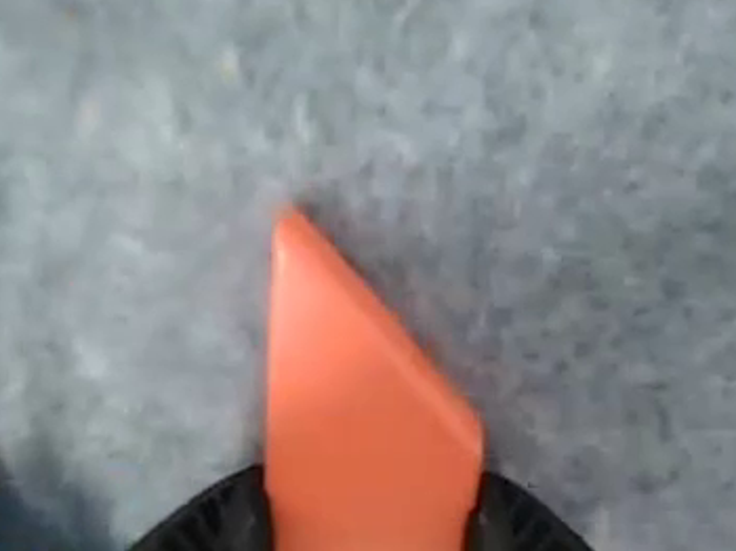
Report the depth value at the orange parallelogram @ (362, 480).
11.1 centimetres
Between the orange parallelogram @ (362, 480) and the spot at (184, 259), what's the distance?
3.3 centimetres
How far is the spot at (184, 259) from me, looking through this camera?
11.1 centimetres
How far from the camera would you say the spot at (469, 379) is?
11.4 centimetres
